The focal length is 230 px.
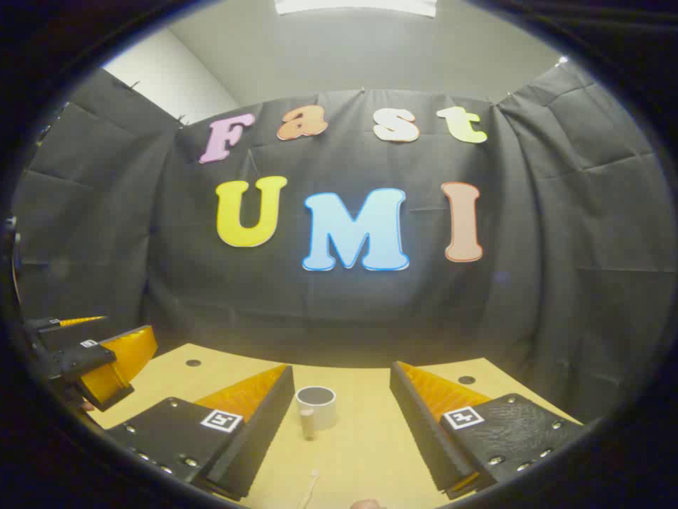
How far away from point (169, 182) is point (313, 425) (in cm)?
130.5

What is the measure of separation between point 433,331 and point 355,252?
417mm

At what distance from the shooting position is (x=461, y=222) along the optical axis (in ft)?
2.38

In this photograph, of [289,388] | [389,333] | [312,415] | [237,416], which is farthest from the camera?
[389,333]

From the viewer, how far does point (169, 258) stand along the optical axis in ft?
2.79

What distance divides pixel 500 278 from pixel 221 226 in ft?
3.65

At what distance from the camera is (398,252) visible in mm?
744

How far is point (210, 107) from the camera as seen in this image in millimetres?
1082

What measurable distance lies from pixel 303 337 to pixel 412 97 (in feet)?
4.37

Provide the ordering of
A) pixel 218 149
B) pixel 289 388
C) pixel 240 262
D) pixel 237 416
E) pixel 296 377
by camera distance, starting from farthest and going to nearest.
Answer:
1. pixel 218 149
2. pixel 240 262
3. pixel 296 377
4. pixel 289 388
5. pixel 237 416

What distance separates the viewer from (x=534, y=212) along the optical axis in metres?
0.69

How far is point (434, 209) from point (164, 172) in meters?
1.35

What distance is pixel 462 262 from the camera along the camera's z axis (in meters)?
0.71

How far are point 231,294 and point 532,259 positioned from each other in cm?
121.2

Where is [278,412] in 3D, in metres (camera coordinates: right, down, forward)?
(-0.036, 0.103, 0.098)

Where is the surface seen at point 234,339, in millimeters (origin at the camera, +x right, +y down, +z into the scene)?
(-415, 379, 777)

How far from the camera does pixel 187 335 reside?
2.599 ft

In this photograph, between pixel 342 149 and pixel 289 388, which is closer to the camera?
pixel 289 388

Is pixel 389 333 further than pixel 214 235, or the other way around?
pixel 214 235

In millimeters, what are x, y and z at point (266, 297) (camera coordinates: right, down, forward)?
(-264, 178, 785)

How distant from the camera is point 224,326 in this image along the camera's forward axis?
0.79 metres

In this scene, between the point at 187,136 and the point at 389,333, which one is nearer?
the point at 389,333

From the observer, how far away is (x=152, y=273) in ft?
2.63
